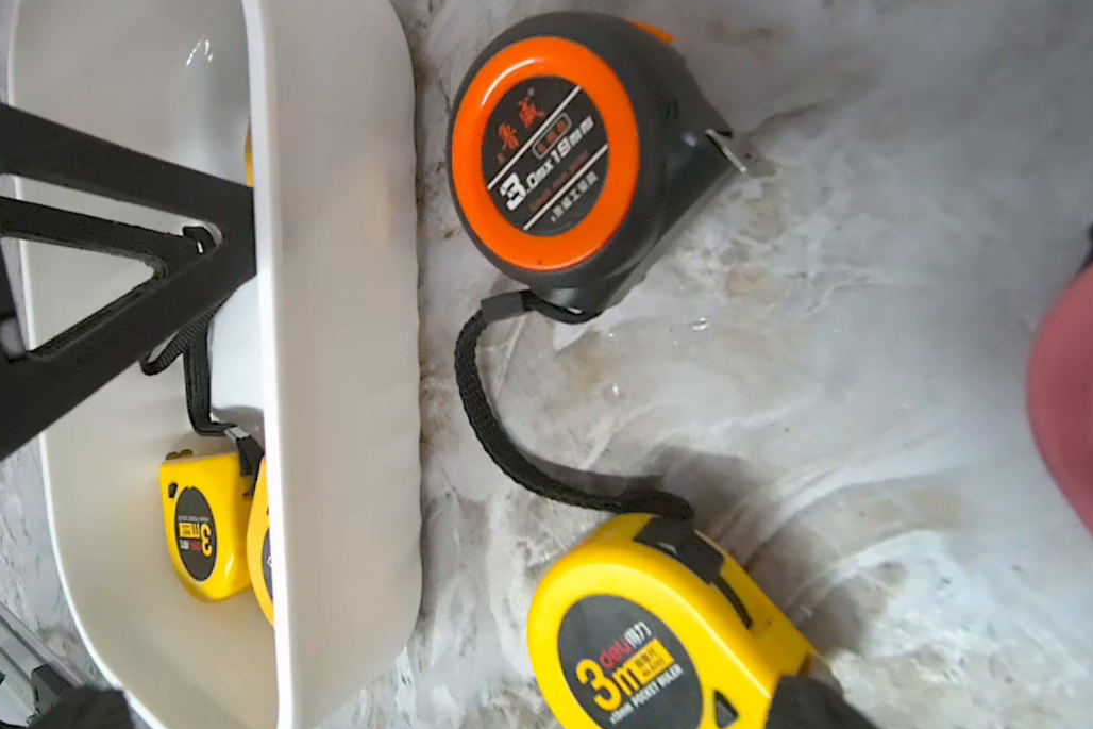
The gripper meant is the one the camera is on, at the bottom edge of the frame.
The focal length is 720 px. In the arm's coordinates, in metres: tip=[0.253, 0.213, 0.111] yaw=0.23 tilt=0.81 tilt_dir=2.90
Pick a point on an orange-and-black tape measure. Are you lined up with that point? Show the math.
Orange-and-black tape measure: at (564, 151)
Where the gripper would land if lowered vertically: (744, 506)
Gap right in the picture ≈ -0.026 m
Gap up in the picture ≈ 0.074 m
Picture right, in the arm's axes = (cos(yaw), sin(yaw)) = (cos(0.23), sin(0.23)) = (0.974, 0.228)
Picture up, in the arm's axes = (-sin(yaw), cos(yaw)) = (-0.228, 0.974)
Move = gap right × picture right + gap up × picture up = -0.026 × (0.974, 0.228) + 0.074 × (-0.228, 0.974) = (-0.042, 0.066) m
Target = tip + move = (0.253, 0.213) + (-0.042, 0.066) = (0.211, 0.279) m
Distance to move = √((-0.042)² + 0.066²) = 0.078 m
Lined up (within 0.02 m)? 0.078 ≥ 0.02, so no
